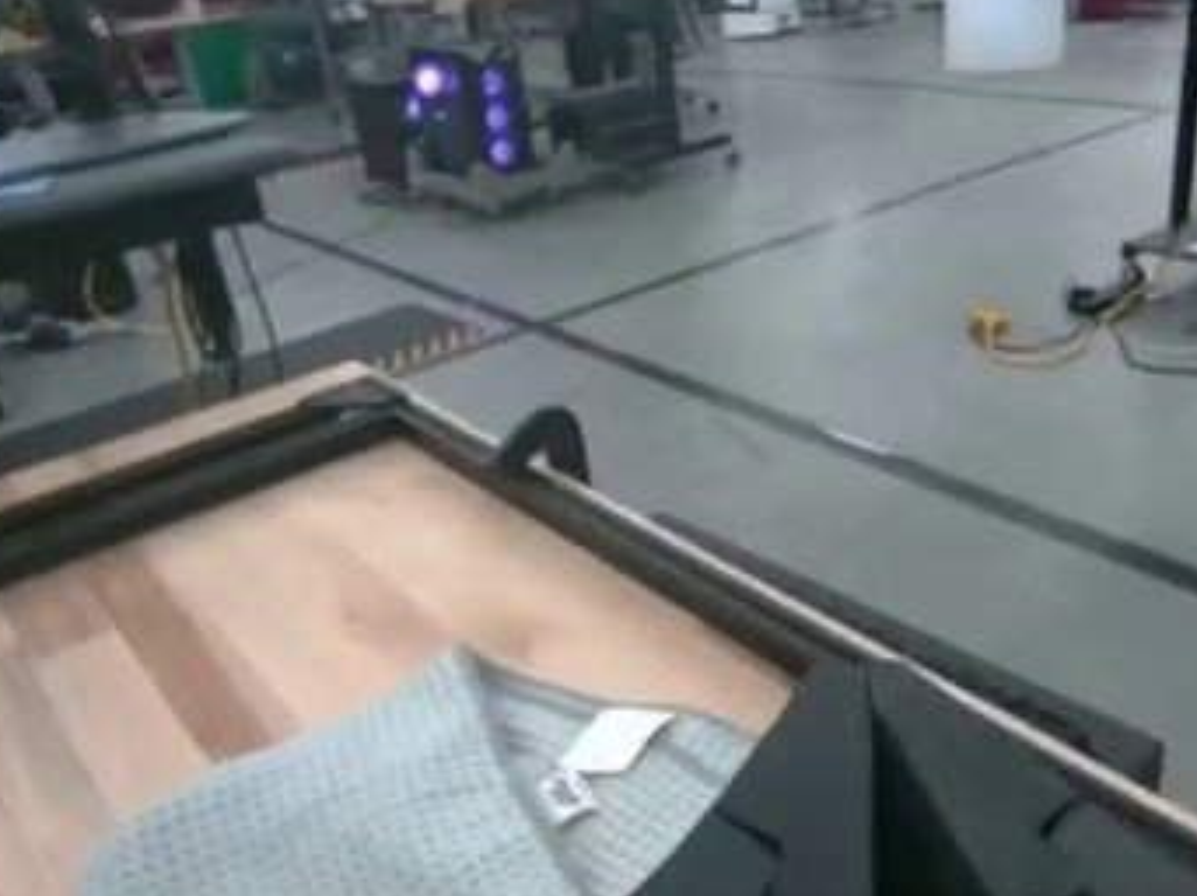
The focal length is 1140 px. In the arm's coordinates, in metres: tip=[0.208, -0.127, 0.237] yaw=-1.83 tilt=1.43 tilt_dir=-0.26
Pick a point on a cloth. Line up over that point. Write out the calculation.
Cloth: pixel (362, 838)
Where the gripper would land: below the image
Gap right in the image ≈ -0.164 m
Gap up in the image ≈ 0.238 m
Image right, in the arm's axes = (cos(yaw), sin(yaw)) = (cos(-1.83), sin(-1.83)) = (-0.256, -0.967)
Image up, in the arm's axes = (-sin(yaw), cos(yaw)) = (0.967, -0.256)
Move = gap right · image right + gap up · image up = -0.164 · (-0.256, -0.967) + 0.238 · (0.967, -0.256) = (0.272, 0.098) m
Target = tip + move = (0.208, -0.127) + (0.272, 0.098) = (0.480, -0.029) m
Distance to move = √(0.272² + 0.098²) = 0.289 m
Lined up before moving (within 0.02 m)? 0.289 ≥ 0.02, so no
